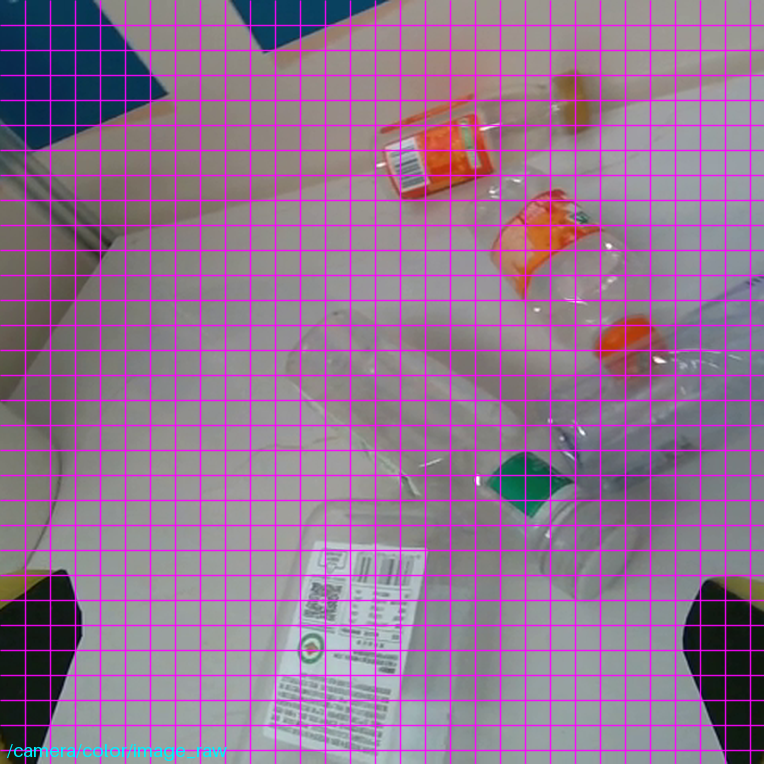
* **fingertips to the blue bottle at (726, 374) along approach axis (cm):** 17.5
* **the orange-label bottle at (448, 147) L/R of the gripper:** right
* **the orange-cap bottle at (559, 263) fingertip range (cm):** 27.7
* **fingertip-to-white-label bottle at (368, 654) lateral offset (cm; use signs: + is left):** 0.4
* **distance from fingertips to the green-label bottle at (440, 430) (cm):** 21.2
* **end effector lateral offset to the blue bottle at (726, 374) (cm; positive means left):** -15.1
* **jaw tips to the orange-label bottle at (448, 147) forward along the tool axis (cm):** 41.6
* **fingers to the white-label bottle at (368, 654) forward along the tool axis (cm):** 10.8
